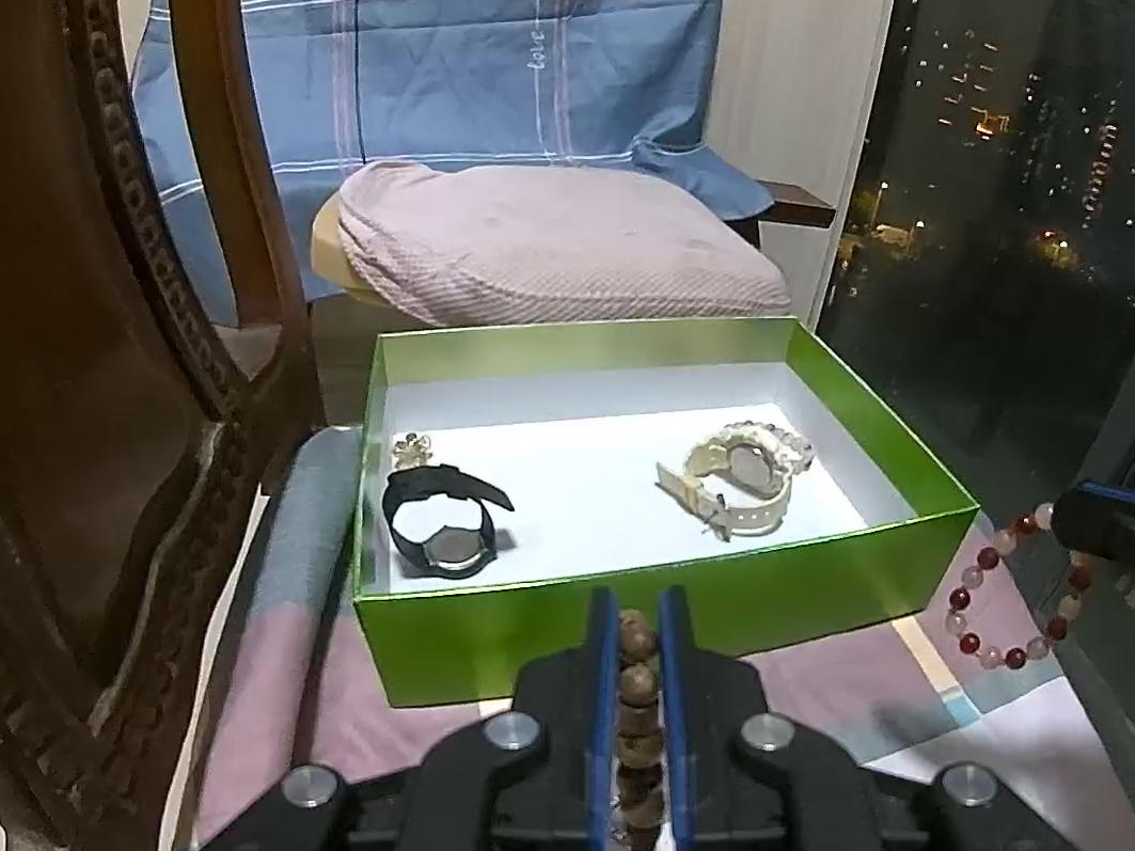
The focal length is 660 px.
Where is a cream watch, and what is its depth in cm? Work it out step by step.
Position in the image: (760, 459)
Edge pixels: (699, 518), (775, 426)
Apparent size = √((775 − 699)² + (518 − 426)²) = 119 px
Actual size ≈ 6.7 cm
Depth = focal length × actual size ÷ apparent size = 660 × 6.7 ÷ 119 = 37.2 cm
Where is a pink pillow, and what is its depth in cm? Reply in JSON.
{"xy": [482, 248], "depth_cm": 46.1}
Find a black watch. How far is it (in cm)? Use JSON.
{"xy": [458, 551], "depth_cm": 31.6}
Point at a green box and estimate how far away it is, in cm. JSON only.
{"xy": [458, 643], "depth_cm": 23.0}
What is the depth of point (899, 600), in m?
0.303
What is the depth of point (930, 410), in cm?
111.0
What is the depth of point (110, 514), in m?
0.152
